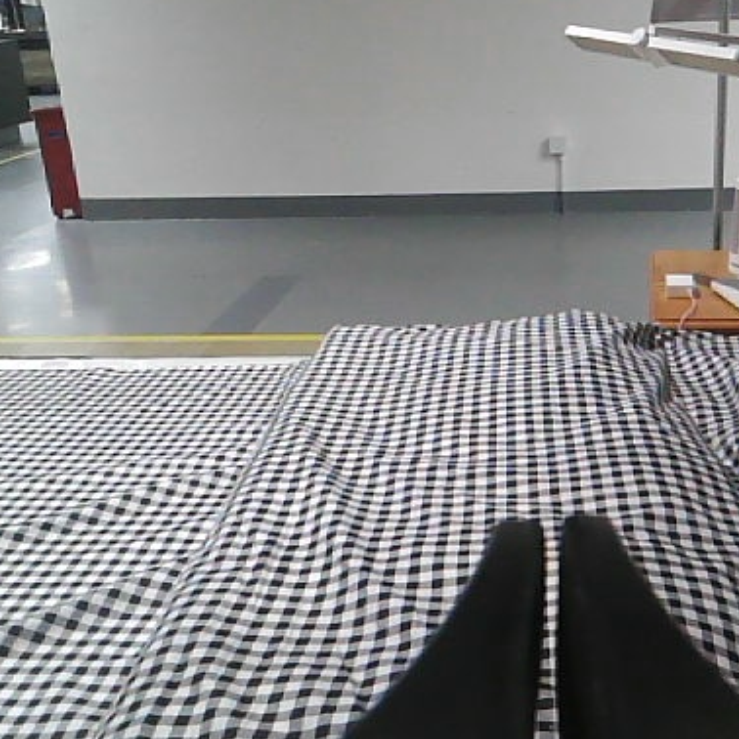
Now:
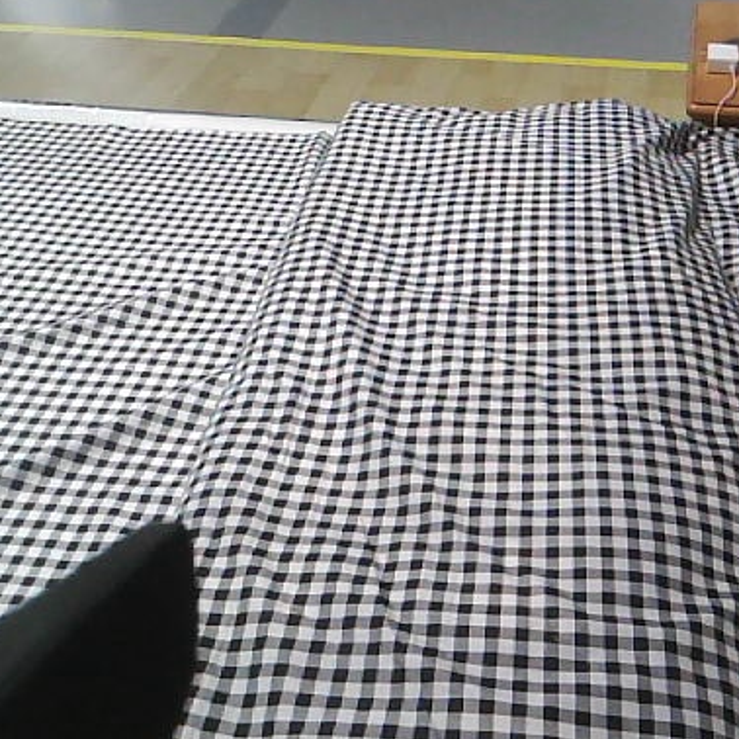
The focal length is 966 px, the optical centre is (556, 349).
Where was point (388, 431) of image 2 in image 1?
[365, 565]
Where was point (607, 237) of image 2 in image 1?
[581, 402]
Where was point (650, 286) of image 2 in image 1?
[627, 435]
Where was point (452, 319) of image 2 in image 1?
[431, 475]
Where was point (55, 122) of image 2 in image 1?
[44, 369]
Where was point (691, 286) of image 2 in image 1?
[668, 435]
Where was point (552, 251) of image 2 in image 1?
[529, 416]
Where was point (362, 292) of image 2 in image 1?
[341, 462]
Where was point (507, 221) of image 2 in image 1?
[483, 397]
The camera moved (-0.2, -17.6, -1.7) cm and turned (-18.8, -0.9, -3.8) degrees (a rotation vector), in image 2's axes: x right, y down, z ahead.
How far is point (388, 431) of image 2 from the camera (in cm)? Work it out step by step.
Same point in image 1: (365, 565)
Lens distortion: small
Corrected for the turn = (365, 565) rotated by (18.8, 0.9, 3.8) degrees = (381, 232)
Disparity in y = 232 - 431 = -199 px
Pixels from centre = 232 - 349 = -117 px
Depth = (focal length * move down - pixels from centre * move ahead) / disparity = (966 * (-17.6) - (-117) * (-1.7)) / (-199) = (-17001.6 - 198.9) / (-199) = -17200.5 / (-199) = 86.4 cm
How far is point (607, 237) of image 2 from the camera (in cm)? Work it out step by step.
Same point in image 1: (581, 402)
Lens distortion: small
Corrected for the turn = (581, 402) rotated by (18.8, 0.9, 3.8) degrees = (605, 81)
Disparity in y = 81 - 237 = -156 px
Pixels from centre = 81 - 349 = -268 px
Depth = (focal length * move down - pixels from centre * move ahead) / disparity = (966 * (-17.6) - (-268) * (-1.7)) / (-156) = (-17001.6 - 455.6) / (-156) = -17457.2 / (-156) = 111.9 cm
